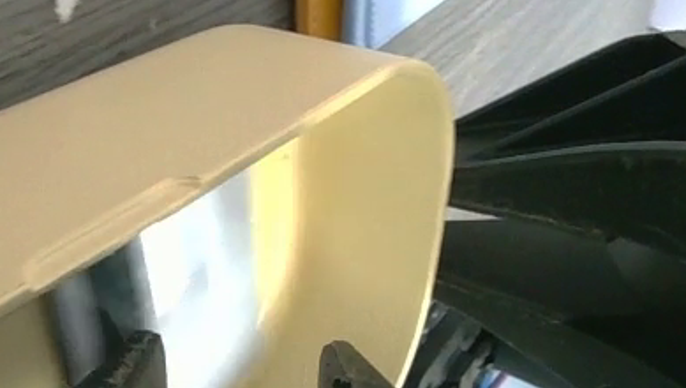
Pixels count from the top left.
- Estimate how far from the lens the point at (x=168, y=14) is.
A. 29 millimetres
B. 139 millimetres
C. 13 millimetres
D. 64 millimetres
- B
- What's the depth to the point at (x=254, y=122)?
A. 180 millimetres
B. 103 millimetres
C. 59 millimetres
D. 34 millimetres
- B
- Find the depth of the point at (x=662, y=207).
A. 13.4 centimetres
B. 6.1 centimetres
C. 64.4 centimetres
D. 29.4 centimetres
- A
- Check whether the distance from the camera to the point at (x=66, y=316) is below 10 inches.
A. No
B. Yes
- B
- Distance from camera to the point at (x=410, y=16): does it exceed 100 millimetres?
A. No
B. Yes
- B
